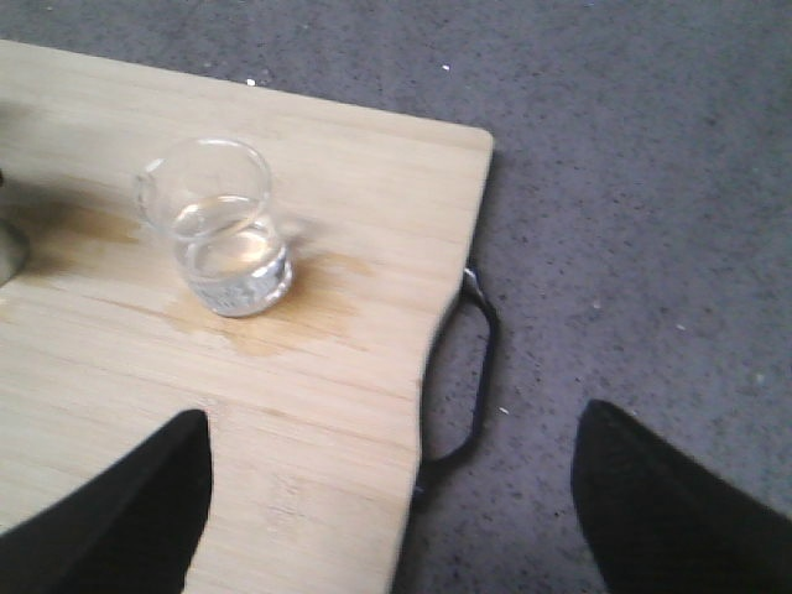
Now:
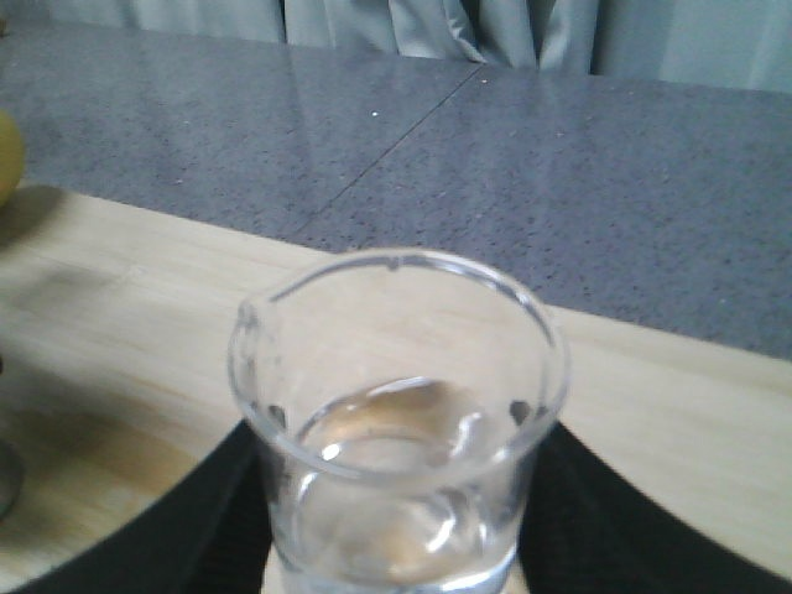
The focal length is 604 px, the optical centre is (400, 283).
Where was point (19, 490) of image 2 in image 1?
[28, 249]
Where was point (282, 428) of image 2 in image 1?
moved
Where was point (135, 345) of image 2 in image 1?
[67, 156]
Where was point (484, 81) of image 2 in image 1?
out of view
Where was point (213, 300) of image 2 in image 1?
[112, 118]
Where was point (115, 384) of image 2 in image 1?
[63, 183]
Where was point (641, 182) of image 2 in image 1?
out of view
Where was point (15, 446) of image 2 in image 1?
[13, 226]
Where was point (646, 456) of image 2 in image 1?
[386, 190]
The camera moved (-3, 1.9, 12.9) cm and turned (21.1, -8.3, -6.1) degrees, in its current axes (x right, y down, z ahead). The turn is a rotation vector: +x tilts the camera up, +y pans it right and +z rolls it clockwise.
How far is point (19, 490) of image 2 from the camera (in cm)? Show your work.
In image 1: (28, 249)
Lens distortion: small
Without the rotation = (28, 249) rotated by (-21.1, 8.3, 6.1) degrees = (123, 437)
Shift in x = 123 - 19 = 104 px
Pixels from centre = 123 - 400 = -277 px
Depth = (focal length * move right - pixels from centre * move ahead) / shift = (604 * (-3) - (-277) * 12.9) / 104 = (-1812 - (-3573.3)) / 104 = 1761.3 / 104 = 16.9 cm
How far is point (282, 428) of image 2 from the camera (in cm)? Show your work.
In image 1: it moved, so can't triangulate
Depth by eye ≈ 10.7 cm
